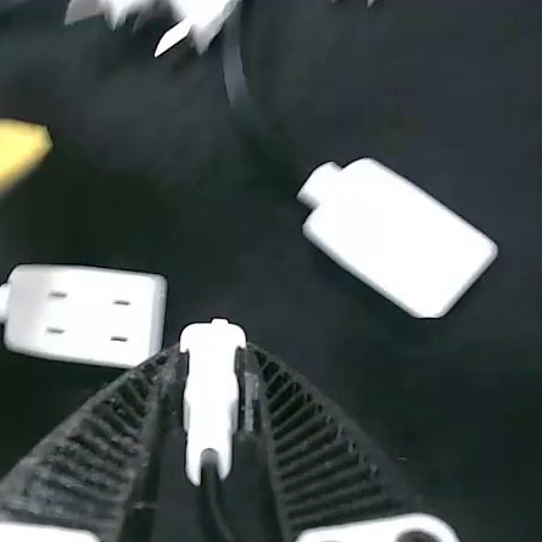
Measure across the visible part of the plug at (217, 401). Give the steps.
True size ≈ 1.2 cm
Endpoints: (183, 403), (238, 400)
Size in pixels = √((238 − 183)² + (403 − 400)²) = 55 px
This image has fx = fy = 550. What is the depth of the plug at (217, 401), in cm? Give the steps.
Depth = focal length × true size / size in pixels = 550 × 1.2 / 55 = 12.0 cm
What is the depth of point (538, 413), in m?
0.184
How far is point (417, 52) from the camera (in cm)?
18.3
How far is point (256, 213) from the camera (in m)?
0.190
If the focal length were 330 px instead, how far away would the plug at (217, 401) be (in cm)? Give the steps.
Depth = focal length × true size / size in pixels = 330 × 1.2 / 55 = 7.2 cm
